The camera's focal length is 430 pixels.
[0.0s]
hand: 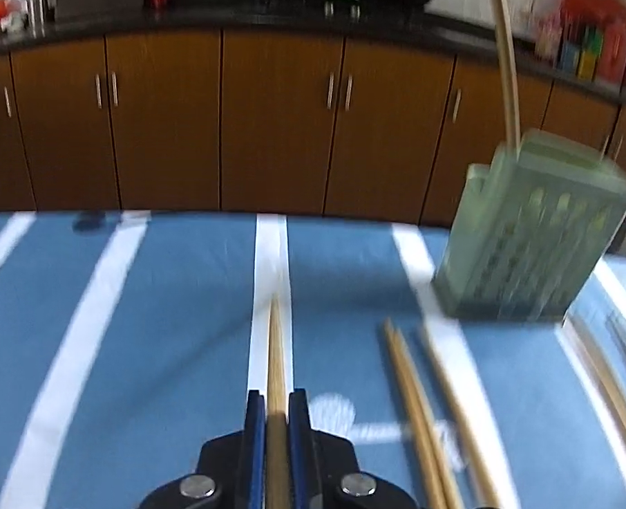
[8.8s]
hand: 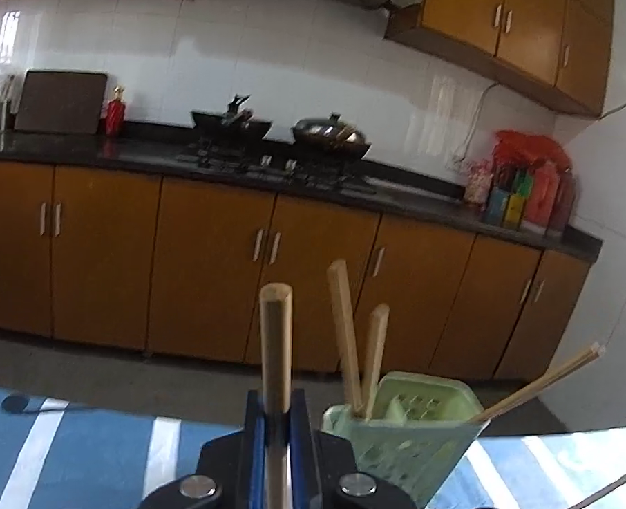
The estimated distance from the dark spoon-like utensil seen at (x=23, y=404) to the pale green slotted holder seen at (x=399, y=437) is 40.2 cm.
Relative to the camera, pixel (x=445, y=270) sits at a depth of 163.1 cm.
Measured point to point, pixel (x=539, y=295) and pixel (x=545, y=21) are 130.5 cm apart.
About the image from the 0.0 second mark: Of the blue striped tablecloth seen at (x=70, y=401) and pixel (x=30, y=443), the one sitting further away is the blue striped tablecloth seen at (x=70, y=401).
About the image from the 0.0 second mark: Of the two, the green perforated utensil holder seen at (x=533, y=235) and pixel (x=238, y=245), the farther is pixel (x=238, y=245).
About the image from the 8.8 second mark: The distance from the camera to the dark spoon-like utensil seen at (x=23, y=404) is 37.5 cm.
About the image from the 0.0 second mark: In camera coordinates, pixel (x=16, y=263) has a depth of 31.7 cm.
